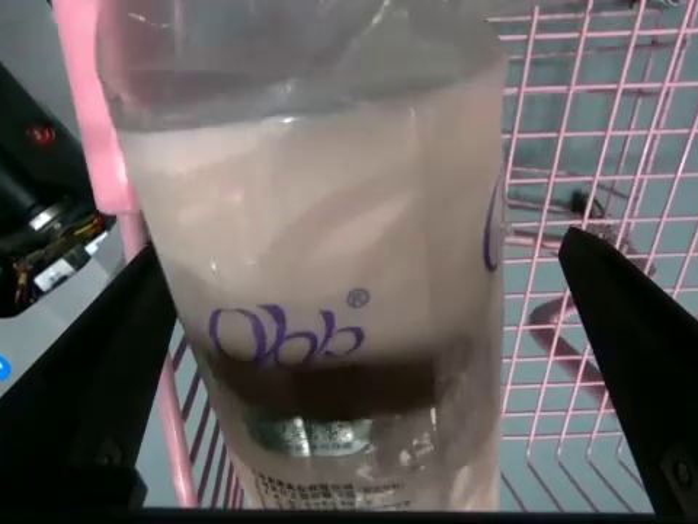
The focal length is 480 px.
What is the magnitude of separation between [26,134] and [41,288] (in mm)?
251

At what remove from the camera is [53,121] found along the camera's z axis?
1.864ft

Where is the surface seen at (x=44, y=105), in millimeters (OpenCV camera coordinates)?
(-368, -189, 561)

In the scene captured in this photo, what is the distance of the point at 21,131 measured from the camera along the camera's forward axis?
573 mm

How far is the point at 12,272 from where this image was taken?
0.745m

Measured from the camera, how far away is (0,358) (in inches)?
27.19

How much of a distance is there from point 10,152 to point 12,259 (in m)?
0.250

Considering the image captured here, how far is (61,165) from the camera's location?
0.593 metres

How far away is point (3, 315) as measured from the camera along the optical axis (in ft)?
2.227

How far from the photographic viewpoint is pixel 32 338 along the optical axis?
68.0cm

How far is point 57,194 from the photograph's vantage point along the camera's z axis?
640 millimetres

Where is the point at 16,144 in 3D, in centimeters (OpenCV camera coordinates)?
(-41.6, -14.7, 58.0)

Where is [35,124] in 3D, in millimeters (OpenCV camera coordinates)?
(-383, -168, 567)

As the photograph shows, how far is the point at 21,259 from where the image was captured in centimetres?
74.8
